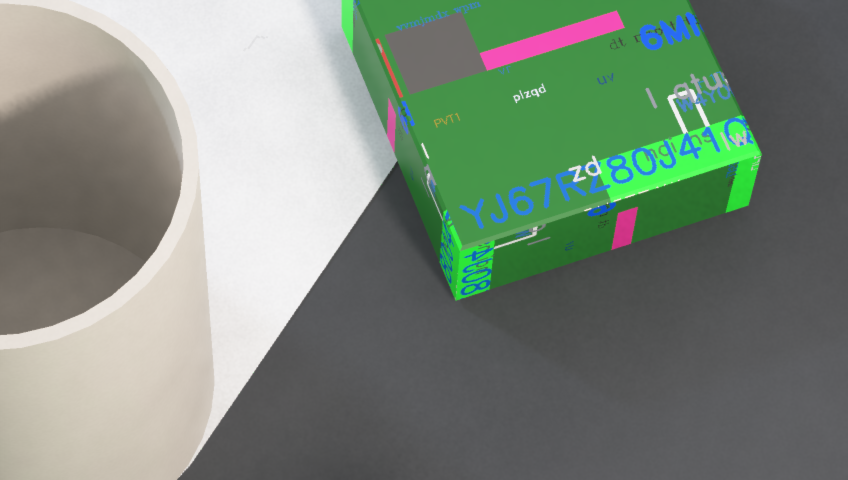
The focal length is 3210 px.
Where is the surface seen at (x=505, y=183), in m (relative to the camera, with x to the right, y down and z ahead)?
(0.018, -0.013, 0.717)

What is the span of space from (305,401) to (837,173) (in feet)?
0.45

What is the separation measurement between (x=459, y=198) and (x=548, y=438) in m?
0.06

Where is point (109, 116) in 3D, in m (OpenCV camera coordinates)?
(-0.066, -0.026, 0.677)

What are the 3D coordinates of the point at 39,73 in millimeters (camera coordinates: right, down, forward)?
(-80, -35, 670)

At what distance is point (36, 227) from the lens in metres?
0.73

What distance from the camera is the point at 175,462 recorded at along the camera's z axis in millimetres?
703

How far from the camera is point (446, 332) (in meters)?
0.73

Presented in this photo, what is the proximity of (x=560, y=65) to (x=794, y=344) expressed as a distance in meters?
0.08

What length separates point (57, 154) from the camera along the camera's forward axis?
27.63 inches

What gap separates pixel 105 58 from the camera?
0.65 m

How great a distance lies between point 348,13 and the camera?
2.461 feet

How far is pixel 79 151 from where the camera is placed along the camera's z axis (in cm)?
69.8

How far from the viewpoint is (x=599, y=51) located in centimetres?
73.3

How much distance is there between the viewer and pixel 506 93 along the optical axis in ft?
2.39

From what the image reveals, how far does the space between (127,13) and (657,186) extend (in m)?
0.14

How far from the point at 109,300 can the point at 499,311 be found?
140 millimetres

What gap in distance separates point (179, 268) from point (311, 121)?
12.7 centimetres
